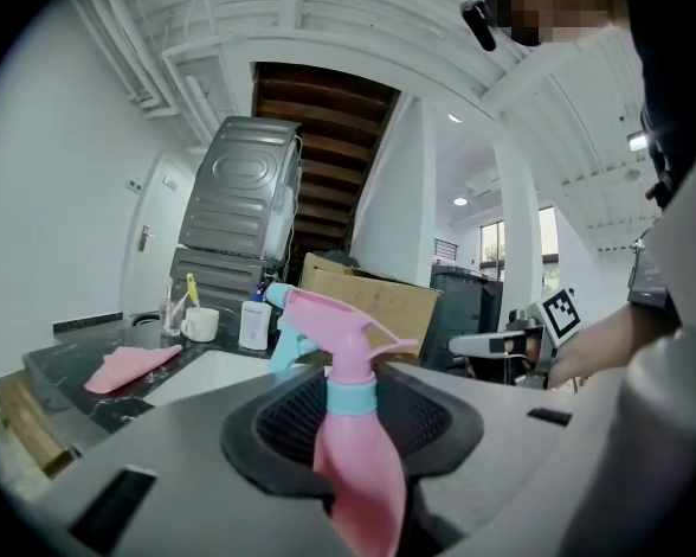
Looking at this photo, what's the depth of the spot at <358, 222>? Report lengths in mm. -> 2683
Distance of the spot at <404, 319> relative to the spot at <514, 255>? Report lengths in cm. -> 120.2
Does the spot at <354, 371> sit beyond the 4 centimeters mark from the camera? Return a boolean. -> True
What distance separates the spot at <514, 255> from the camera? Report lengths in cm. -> 108.5
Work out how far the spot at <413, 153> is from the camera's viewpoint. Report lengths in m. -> 1.141
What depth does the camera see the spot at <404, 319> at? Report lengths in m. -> 0.675
